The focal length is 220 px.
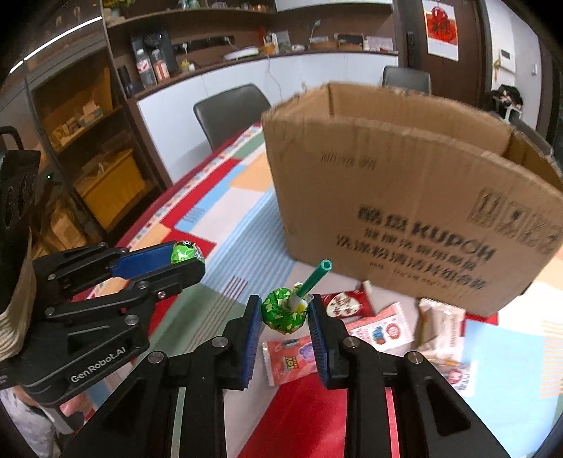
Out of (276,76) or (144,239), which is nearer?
(144,239)

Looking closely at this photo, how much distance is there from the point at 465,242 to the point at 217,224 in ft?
0.922

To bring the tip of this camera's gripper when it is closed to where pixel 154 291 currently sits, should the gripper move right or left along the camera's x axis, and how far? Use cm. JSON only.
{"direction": "left", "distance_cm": 7.0}

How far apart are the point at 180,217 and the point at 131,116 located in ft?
2.694

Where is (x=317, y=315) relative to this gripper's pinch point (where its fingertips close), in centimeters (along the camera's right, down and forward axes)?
(1.5, -0.2, -3.1)

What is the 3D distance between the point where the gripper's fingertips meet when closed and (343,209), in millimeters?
71

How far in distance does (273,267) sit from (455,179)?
0.612ft

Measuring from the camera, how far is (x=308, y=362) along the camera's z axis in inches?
5.89

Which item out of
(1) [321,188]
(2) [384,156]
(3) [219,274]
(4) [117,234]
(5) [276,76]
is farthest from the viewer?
(5) [276,76]

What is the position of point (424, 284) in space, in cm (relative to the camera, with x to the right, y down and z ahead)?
(11.6, 3.4, 15.1)

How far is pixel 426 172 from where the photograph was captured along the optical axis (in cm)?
8.9

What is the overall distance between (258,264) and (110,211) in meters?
0.967

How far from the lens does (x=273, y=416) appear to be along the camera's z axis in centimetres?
13.1

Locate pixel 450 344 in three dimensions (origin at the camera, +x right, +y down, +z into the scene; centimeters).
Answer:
(12.6, 7.7, 11.5)

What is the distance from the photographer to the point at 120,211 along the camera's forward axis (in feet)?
2.718

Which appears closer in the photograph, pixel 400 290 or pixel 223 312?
pixel 400 290

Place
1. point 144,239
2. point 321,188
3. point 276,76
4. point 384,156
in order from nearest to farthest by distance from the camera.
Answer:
point 384,156 → point 321,188 → point 144,239 → point 276,76

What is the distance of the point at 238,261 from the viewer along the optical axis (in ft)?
0.795

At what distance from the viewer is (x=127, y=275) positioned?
12.4cm

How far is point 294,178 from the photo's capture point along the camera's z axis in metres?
0.141

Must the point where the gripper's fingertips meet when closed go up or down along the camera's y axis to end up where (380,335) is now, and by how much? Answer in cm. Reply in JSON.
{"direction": "down", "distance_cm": 3.9}

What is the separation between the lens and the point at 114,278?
9.91 inches

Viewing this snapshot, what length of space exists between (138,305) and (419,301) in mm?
217

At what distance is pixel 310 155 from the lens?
121mm

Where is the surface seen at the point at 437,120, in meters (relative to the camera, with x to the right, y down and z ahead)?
(0.160, -0.128, 0.157)

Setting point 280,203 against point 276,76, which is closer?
point 280,203

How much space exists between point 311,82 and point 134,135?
1.590 meters
